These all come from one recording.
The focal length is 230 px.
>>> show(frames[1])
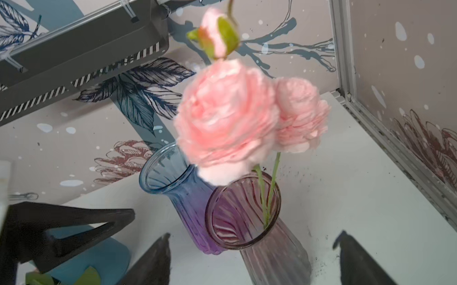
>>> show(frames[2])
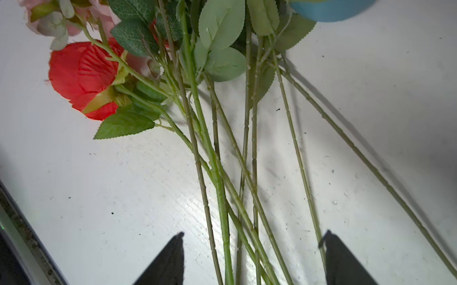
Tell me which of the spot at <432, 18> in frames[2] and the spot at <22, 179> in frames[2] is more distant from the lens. the spot at <22, 179> in frames[2]
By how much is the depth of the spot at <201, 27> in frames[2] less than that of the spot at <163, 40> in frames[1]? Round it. 26 cm
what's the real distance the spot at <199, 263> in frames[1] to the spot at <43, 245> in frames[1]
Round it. about 35 cm
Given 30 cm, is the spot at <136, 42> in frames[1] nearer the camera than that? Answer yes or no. no
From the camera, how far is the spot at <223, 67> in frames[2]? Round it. about 21 cm
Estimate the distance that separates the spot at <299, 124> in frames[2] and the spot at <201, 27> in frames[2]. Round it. about 12 cm
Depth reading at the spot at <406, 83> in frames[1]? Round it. about 40 cm
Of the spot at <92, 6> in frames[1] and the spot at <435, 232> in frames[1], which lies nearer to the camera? the spot at <435, 232> in frames[1]
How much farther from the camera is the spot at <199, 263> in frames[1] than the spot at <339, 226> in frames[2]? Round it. 31 cm
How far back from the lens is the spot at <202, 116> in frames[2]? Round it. about 21 cm
